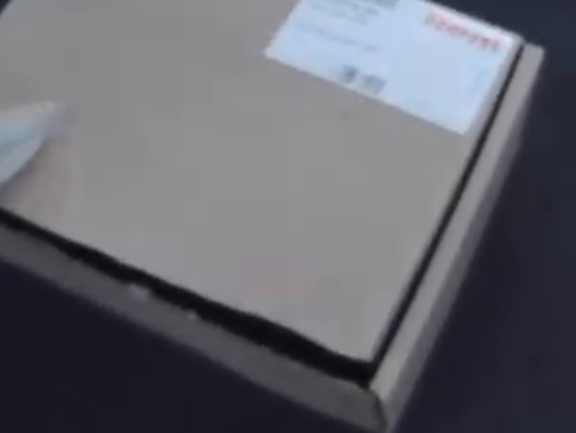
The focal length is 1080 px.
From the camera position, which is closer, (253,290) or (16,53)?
(253,290)

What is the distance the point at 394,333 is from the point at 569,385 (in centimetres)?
11.1

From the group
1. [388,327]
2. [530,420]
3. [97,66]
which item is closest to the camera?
[388,327]

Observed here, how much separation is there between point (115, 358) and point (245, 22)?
0.477 feet

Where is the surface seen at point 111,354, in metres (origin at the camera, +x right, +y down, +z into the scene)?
(-0.068, 0.053, 0.410)

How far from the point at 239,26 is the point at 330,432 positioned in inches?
6.03

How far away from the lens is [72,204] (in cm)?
32.9

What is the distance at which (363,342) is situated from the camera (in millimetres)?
302

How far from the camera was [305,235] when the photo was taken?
31.6 centimetres

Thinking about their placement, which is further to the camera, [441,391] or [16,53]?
[441,391]

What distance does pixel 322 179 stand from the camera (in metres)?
0.321

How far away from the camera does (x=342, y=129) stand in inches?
12.84

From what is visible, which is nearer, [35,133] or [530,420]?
[35,133]

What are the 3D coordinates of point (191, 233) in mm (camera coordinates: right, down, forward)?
(-29, 5, 320)

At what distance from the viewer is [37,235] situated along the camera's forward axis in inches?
13.41

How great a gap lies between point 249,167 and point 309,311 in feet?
0.161

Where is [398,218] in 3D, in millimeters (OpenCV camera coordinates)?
(32, 0, 314)

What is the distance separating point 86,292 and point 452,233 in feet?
0.487

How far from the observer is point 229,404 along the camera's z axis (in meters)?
0.399

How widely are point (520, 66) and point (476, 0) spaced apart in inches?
4.82

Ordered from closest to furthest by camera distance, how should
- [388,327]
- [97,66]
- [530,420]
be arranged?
[388,327] < [97,66] < [530,420]

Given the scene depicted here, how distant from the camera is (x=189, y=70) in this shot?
34.0 cm

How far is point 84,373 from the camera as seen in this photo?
41.0 cm
